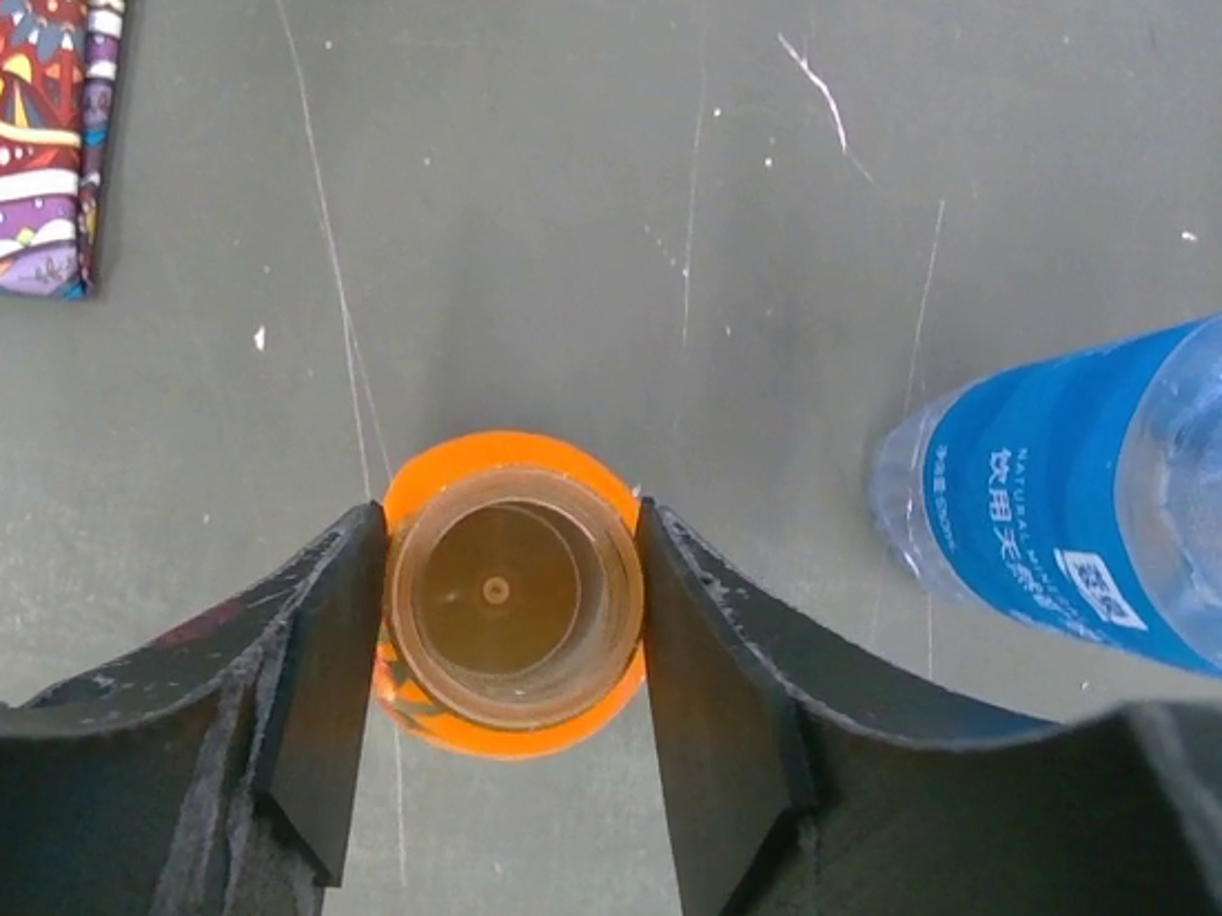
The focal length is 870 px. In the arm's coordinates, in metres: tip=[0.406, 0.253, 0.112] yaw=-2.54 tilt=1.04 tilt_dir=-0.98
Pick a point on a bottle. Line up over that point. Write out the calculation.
Bottle: pixel (1063, 493)
Spot straight below the gripper: (512, 524)
Error right in the image: about 0.098 m
Error up in the image: about 0.005 m
Image right, in the arm's axes = (cos(yaw), sin(yaw)) = (cos(-2.54), sin(-2.54)) = (-0.824, -0.566)
Image up, in the arm's axes = (-sin(yaw), cos(yaw)) = (0.566, -0.824)
Move = error right * image right + error up * image up = 0.098 * (-0.824, -0.566) + 0.005 * (0.566, -0.824) = (-0.078, -0.060) m
New position = tip + move = (0.406, 0.253) + (-0.078, -0.060) = (0.328, 0.193) m
Distance to move = sqrt((-0.078)^2 + (-0.060)^2) = 0.098 m
Lined up already (within 0.02 m)? 0.098 >= 0.02, so no
